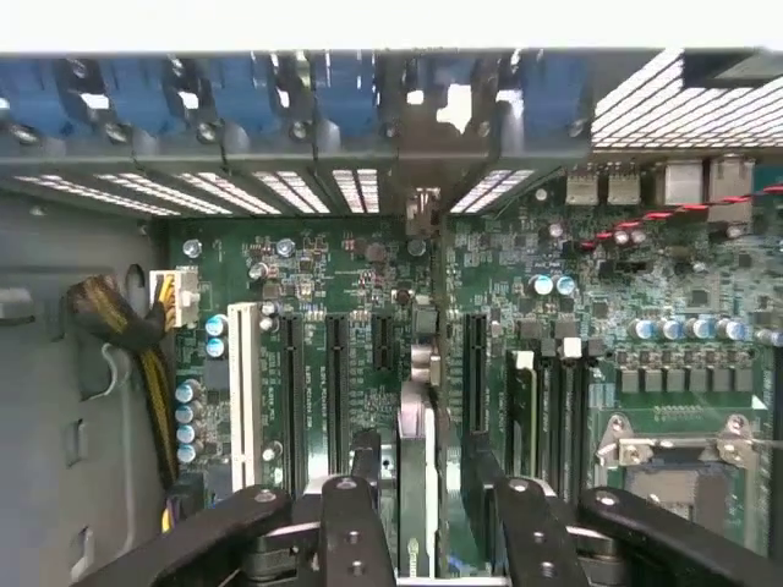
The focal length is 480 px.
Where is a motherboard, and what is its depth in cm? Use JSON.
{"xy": [604, 329], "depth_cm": 21.8}
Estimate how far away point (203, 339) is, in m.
0.22
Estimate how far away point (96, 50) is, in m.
0.07
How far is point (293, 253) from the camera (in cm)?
21.5
